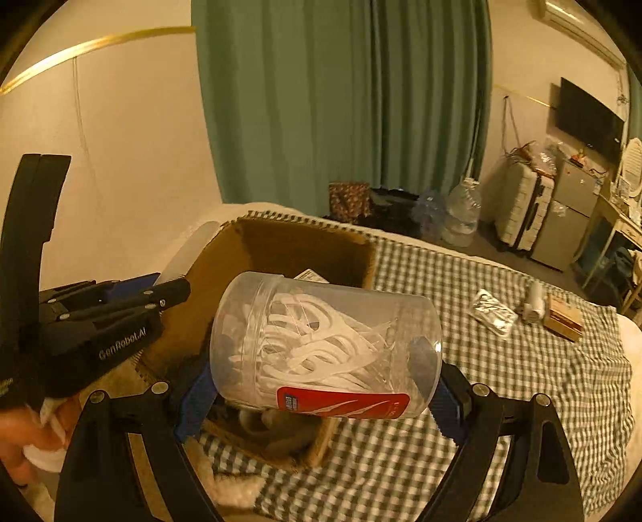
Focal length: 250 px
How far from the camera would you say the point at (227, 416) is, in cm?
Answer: 27.5 cm
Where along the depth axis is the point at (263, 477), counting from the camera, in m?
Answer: 0.218 m
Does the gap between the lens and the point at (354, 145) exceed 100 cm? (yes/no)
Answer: yes
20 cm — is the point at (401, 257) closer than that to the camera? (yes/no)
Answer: no
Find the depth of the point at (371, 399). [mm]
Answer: 83 mm
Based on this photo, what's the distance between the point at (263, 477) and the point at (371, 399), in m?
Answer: 0.262 m
